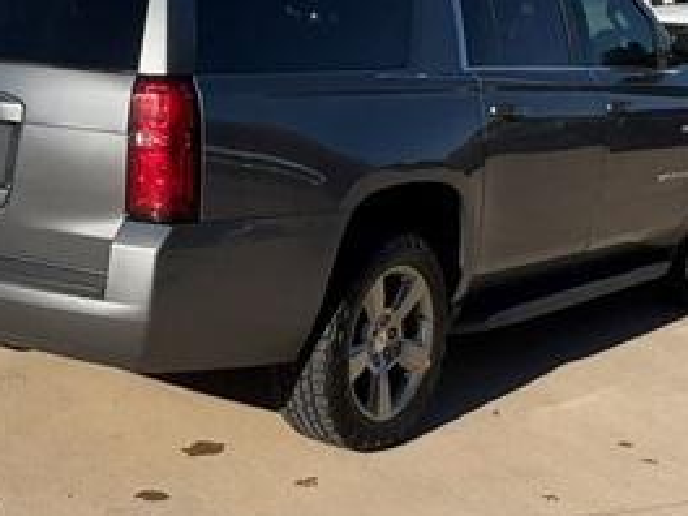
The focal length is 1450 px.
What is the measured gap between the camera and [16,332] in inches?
171

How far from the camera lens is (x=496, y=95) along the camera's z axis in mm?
5374

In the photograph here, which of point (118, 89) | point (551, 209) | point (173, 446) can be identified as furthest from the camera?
point (551, 209)

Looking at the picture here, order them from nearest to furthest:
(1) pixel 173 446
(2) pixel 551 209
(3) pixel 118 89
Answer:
(3) pixel 118 89 < (1) pixel 173 446 < (2) pixel 551 209

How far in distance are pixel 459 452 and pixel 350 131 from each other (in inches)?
49.0

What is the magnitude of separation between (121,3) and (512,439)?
2.16m

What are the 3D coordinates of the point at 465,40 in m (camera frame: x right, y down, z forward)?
(0.45, -0.80, 5.31)

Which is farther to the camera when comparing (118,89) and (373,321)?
(373,321)

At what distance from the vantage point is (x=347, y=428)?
4.91 meters

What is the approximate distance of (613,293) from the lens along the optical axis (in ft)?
23.2

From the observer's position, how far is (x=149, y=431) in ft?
16.6

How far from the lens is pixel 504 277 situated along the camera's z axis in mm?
5678

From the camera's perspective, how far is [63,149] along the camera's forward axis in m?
4.17

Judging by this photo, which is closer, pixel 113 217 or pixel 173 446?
pixel 113 217

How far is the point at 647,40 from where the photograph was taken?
21.9 ft

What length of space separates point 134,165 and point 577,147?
2.42 metres

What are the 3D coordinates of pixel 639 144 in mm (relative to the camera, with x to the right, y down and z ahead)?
(1306, -504, 6445)

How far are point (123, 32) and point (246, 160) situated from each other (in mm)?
518

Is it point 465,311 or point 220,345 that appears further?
point 465,311

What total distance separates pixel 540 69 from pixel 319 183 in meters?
1.62

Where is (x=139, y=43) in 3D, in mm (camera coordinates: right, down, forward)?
(-591, -621, 4128)

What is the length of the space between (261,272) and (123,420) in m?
1.07

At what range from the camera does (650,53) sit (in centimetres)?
667
